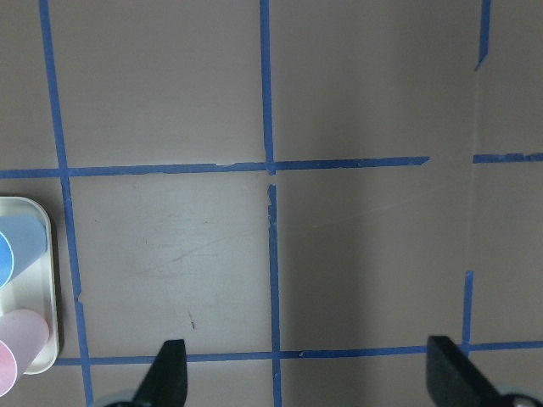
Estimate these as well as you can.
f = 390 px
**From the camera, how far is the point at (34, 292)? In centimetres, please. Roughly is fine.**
48 centimetres

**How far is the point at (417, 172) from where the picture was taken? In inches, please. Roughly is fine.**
18 inches

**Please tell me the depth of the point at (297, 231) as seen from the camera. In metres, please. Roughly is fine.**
0.47 metres

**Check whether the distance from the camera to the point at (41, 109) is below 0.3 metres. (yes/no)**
No

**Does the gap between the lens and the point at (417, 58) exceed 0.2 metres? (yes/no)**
Yes

